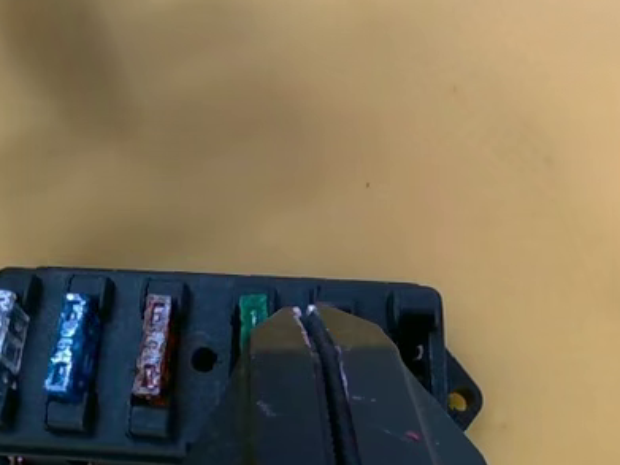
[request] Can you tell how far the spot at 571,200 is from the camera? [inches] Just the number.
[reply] 6
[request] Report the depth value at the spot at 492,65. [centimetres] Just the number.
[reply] 18
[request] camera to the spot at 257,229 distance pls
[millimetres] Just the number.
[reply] 155
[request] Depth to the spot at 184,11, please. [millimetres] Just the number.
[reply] 180
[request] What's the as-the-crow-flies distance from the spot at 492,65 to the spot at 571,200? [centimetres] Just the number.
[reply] 4
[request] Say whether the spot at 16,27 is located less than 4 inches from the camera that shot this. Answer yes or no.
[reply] No.
